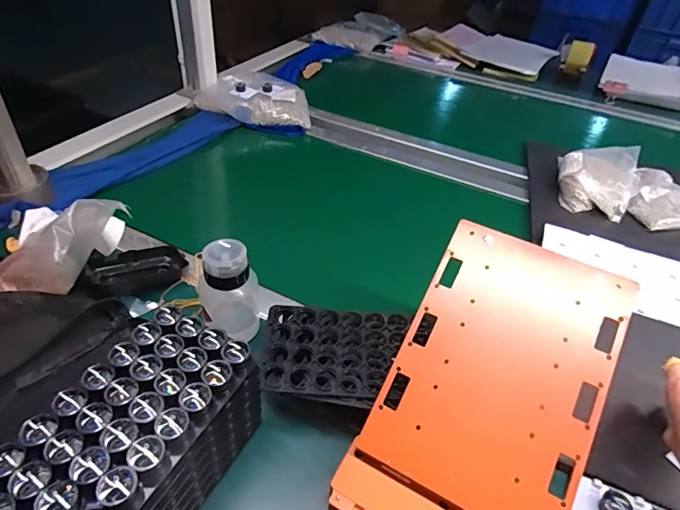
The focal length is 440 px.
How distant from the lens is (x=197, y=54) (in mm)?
992

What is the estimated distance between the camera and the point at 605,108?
1140 millimetres

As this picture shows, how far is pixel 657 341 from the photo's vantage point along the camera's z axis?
528 millimetres

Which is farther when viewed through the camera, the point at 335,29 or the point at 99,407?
the point at 335,29

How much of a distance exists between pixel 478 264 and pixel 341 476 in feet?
0.73

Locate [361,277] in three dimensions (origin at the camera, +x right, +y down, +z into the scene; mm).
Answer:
(44, 47, 941)

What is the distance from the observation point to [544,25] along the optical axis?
2.16 m

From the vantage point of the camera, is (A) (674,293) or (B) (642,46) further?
(B) (642,46)

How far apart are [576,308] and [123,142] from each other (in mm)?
806

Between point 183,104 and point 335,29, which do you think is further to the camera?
point 335,29

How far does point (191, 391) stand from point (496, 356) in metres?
0.25

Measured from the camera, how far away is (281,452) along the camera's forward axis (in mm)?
415

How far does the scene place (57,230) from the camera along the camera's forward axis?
424 mm

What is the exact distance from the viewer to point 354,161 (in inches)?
35.01

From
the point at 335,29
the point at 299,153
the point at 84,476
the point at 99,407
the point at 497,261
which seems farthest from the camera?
the point at 335,29

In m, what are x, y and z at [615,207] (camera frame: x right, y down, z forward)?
(0.437, -0.076, 0.721)

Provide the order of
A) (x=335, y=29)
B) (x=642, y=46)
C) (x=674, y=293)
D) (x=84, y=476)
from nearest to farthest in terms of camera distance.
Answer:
(x=84, y=476) → (x=674, y=293) → (x=335, y=29) → (x=642, y=46)

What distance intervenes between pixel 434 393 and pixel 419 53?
44.96 inches

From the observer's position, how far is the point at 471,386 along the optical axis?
377 mm

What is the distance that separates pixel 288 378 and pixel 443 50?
45.57 inches

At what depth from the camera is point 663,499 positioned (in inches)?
15.73

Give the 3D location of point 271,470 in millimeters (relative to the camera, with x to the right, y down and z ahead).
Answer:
(-63, 196, 404)

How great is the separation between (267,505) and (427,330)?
0.677ft
